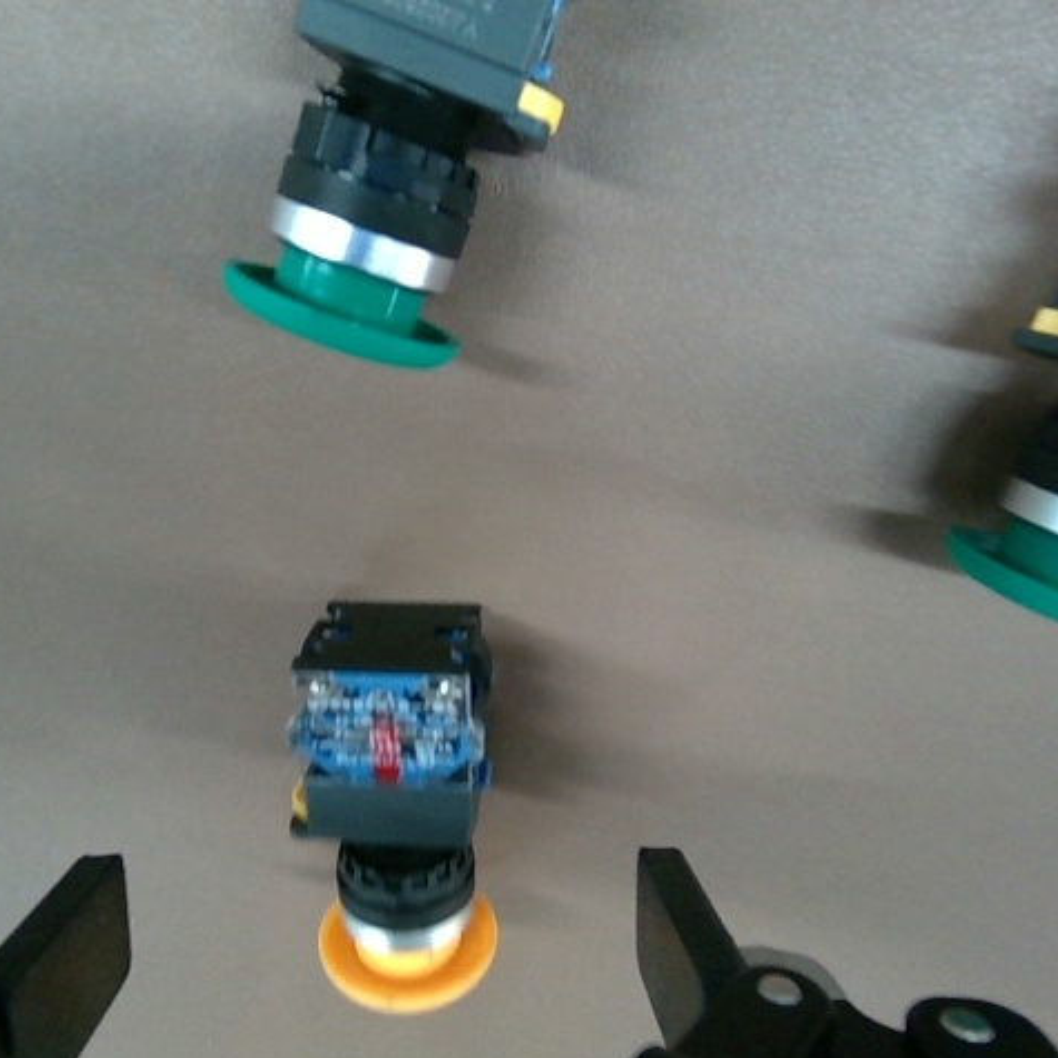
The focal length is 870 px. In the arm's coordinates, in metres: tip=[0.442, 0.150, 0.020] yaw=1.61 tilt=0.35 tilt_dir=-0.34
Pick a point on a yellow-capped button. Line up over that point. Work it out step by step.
Yellow-capped button: pixel (388, 747)
Spot straight below the gripper: (391, 852)
Offset right in the image ≈ 0.000 m
Offset up in the image ≈ 0.025 m
Image right, in the arm's axes = (cos(yaw), sin(yaw)) = (cos(1.61), sin(1.61)) = (-0.039, 0.999)
Image up, in the arm's axes = (-sin(yaw), cos(yaw)) = (-0.999, -0.039)
Move = offset right × image right + offset up × image up = 0.000 × (-0.039, 0.999) + 0.025 × (-0.999, -0.039) = (-0.025, -0.001) m
Target = tip + move = (0.442, 0.150) + (-0.025, -0.001) = (0.417, 0.149) m
Distance to move = √((-0.025)² + (-0.001)²) = 0.025 m
Lined up before the move (within 0.02 m)? 0.025 ≥ 0.02, so no
